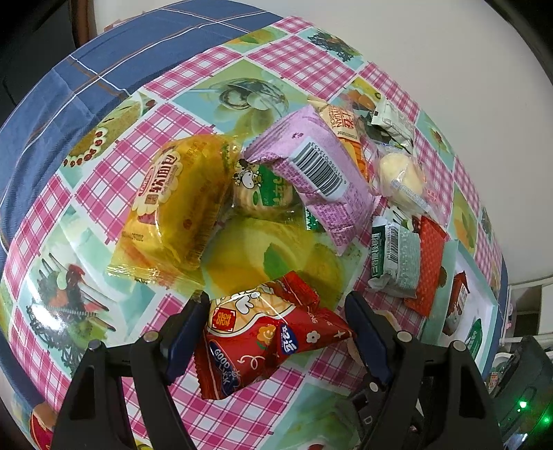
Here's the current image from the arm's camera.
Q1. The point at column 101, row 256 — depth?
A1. About 4.6 inches

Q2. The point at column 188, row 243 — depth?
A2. About 4.2 inches

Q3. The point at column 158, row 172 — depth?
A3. About 3.8 inches

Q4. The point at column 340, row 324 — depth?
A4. About 3.7 inches

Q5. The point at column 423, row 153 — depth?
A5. About 9.7 inches

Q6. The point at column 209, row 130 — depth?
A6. About 6.3 inches

